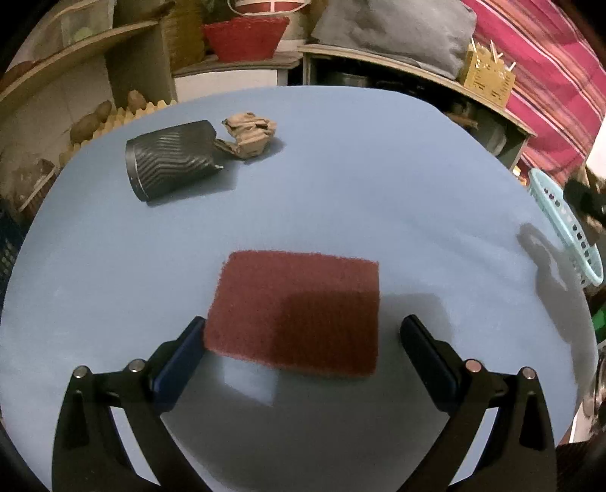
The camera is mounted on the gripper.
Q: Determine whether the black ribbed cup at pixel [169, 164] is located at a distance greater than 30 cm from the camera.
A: No.
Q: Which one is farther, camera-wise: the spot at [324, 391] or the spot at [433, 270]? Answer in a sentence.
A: Depth comparison of the spot at [324, 391] and the spot at [433, 270]: the farther is the spot at [433, 270].
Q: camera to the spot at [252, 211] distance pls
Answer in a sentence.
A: The camera is separated from the spot at [252, 211] by 16.3 cm.
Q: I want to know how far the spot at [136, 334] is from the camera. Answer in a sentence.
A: The range from the camera to the spot at [136, 334] is 10.5 cm.
